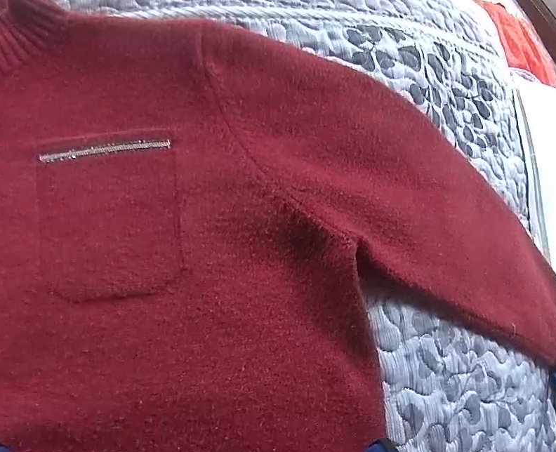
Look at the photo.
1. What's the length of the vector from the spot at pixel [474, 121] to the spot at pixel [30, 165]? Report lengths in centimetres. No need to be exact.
Going straight from the spot at pixel [474, 121] to the spot at pixel [30, 165] covers 39 centimetres.
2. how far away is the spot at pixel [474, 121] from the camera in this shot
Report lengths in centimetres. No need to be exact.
The range from the camera to the spot at pixel [474, 121] is 40 centimetres.
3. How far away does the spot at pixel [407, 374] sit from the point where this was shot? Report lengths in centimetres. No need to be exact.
The image puts the spot at pixel [407, 374] at a depth of 27 centimetres.
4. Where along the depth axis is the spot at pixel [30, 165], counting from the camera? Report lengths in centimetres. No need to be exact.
Relative to the camera, the spot at pixel [30, 165] sits at a depth of 23 centimetres.
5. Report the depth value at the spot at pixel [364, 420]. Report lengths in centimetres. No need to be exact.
The z-distance from the camera to the spot at pixel [364, 420] is 24 centimetres.
